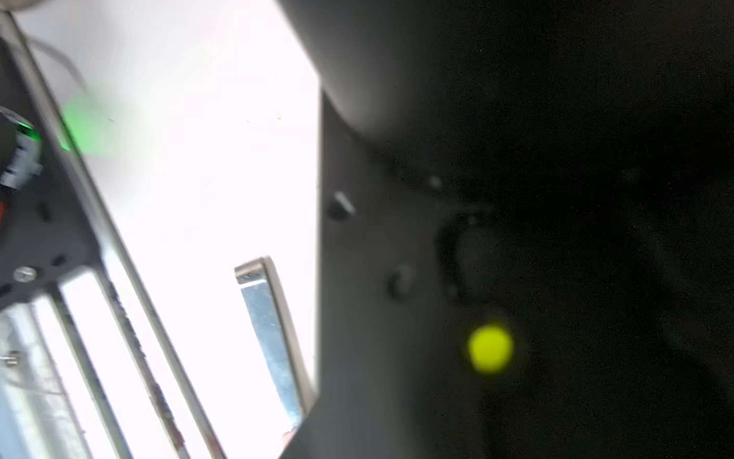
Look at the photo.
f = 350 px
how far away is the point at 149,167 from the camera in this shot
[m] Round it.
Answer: about 0.29 m
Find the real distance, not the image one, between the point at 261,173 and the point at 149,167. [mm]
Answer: about 83 mm
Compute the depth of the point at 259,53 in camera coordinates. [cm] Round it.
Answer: about 30 cm
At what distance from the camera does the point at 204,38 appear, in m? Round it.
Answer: about 0.31 m
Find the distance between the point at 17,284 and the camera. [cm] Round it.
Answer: about 27 cm
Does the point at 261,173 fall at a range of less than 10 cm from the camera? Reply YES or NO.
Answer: NO
